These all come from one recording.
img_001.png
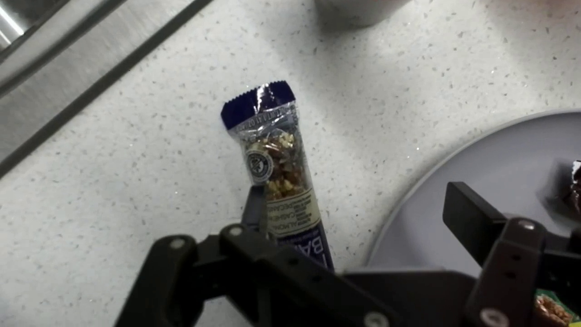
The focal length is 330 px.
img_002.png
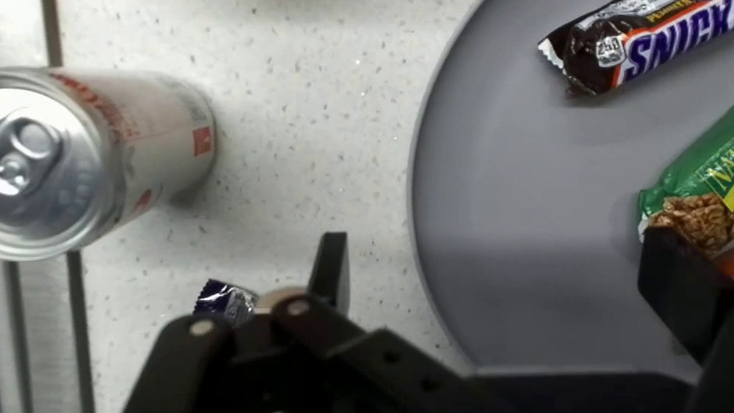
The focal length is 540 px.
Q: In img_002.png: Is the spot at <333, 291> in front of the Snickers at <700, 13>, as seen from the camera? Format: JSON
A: {"result": true}
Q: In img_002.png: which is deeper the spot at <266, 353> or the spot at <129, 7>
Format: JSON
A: {"result": "spot at <129, 7>"}
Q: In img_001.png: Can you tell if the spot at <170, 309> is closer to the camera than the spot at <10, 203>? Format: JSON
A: {"result": true}
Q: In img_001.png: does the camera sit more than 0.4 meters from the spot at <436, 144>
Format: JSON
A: {"result": false}
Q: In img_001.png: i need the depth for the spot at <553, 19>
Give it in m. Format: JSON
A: {"result_m": 0.207}
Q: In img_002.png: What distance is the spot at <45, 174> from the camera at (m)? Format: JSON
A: {"result_m": 0.157}
